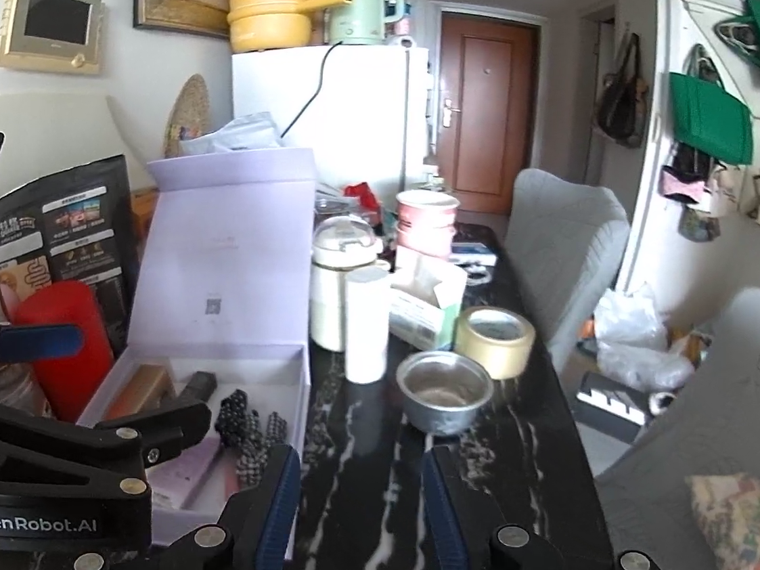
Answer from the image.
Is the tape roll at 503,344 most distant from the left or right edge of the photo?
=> left
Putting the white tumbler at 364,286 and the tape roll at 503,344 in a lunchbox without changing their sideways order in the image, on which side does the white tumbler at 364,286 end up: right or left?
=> left
